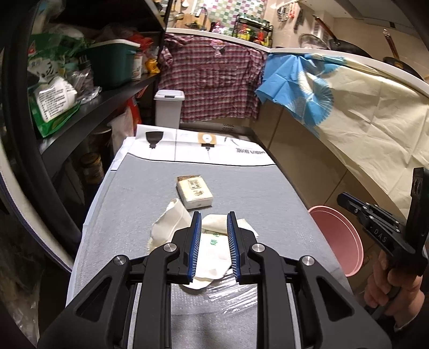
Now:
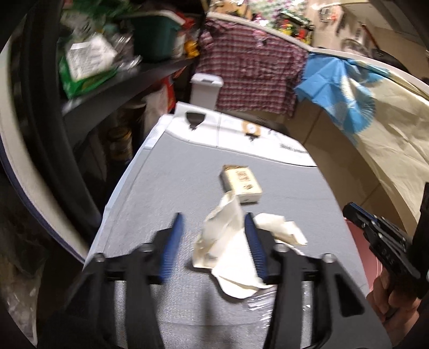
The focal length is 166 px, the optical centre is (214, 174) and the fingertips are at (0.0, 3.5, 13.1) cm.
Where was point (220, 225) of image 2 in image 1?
[168, 227]
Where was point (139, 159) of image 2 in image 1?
[107, 180]
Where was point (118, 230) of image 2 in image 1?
[93, 242]
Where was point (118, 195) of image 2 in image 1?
[93, 213]
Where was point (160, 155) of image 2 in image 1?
[124, 175]
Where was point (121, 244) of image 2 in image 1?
[96, 252]
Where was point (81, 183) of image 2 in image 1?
[62, 207]
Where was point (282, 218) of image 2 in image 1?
[227, 216]
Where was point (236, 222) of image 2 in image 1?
[184, 223]
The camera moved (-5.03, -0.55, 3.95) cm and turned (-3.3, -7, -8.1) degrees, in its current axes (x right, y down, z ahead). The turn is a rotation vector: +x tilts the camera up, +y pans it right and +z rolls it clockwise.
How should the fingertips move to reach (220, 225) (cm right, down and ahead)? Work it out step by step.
Same point in image 1: (168, 227)
Lens distortion: too large to triangulate
Depth ≈ 17.4 cm
Right of the camera ≈ 0.6 cm
Down from the camera ≈ 5.5 cm
Offset = (right, down, depth) - fingertips = (0.6, 5.5, 17.4) - (0.0, 3.5, 13.1) = (0.6, 2.0, 4.3) cm
Between the fingers? no
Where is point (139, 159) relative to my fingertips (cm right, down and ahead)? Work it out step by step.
Same point in image 1: (107, 180)
Lens distortion: too large to triangulate
Depth ≈ 28.4 cm
Right of the camera ≈ -14.1 cm
Down from the camera ≈ -2.9 cm
Offset = (right, down, depth) - fingertips = (-14.1, -2.9, 28.4) - (0.0, 3.5, 13.1) = (-14.1, -6.4, 15.3) cm
Between the fingers? no
